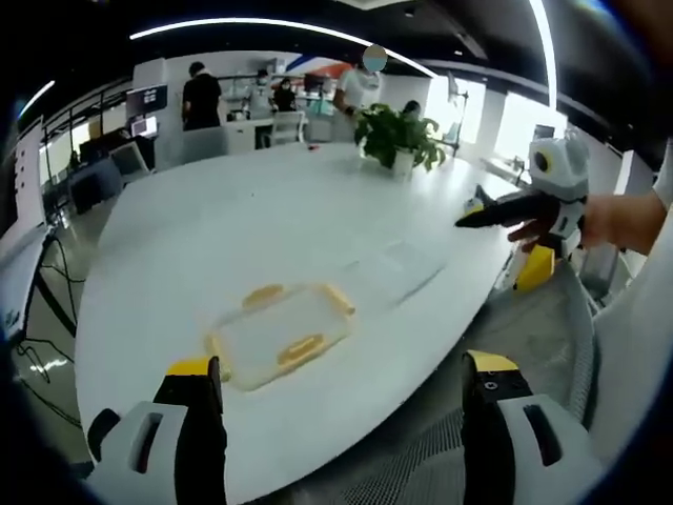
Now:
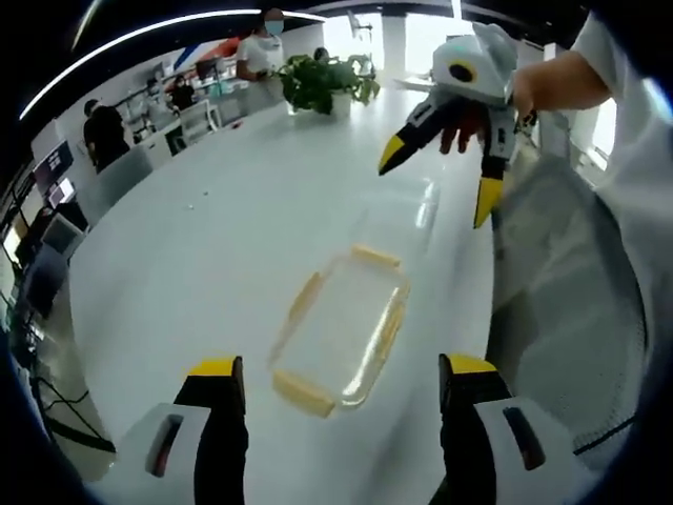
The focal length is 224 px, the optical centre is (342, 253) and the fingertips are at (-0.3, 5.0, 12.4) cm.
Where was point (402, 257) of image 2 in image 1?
[358, 308]
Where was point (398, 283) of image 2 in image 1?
[339, 326]
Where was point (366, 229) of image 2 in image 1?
[347, 276]
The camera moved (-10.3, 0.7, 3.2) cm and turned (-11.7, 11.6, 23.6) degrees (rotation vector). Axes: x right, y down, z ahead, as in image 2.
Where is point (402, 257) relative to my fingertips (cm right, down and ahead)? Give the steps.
Match in image 1: (358, 308)
Lens distortion: small
Corrected for the turn = (358, 308) rotated by (11.7, -11.6, -23.6) degrees = (325, 261)
Parallax in x = 325 - 402 = -77 px
Pixels from centre = 325 - 342 = -17 px
Depth = (focal length * move right - pixels from centre * move ahead) / parallax = (224 * (-10.3) - (-17) * 3.2) / (-77) = (-2307.2 - (-54.4)) / (-77) = -2252.8 / (-77) = 29.3 cm
Right of the camera = (x - centre x) * depth / focal length = (402 - 342) * 29.3 / 224 = 7.8 cm
Down from the camera = (y - centre y) * depth / focal length = (257 - 253) * 29.3 / 224 = 0.5 cm
From the fingertips = (right, down, depth) - fingertips = (7.8, 0.5, 29.3) - (-0.3, 5.0, 12.4) = (8.1, -4.5, 16.9) cm
Between the fingers? no
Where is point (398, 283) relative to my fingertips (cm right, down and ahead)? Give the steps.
Match in image 1: (339, 326)
Lens distortion: small
Corrected for the turn = (339, 326) rotated by (11.7, -11.6, -23.6) degrees = (315, 284)
Parallax in x = 315 - 398 = -83 px
Pixels from centre = 315 - 342 = -27 px
Depth = (focal length * move right - pixels from centre * move ahead) / parallax = (224 * (-10.3) - (-27) * 3.2) / (-83) = (-2307.2 - (-86.4)) / (-83) = -2220.8 / (-83) = 26.8 cm
Right of the camera ~ 6.8 cm
Down from the camera ~ 3.7 cm
From the fingertips = (right, down, depth) - fingertips = (6.8, 3.7, 26.8) - (-0.3, 5.0, 12.4) = (7.1, -1.3, 14.4) cm
Between the fingers? no
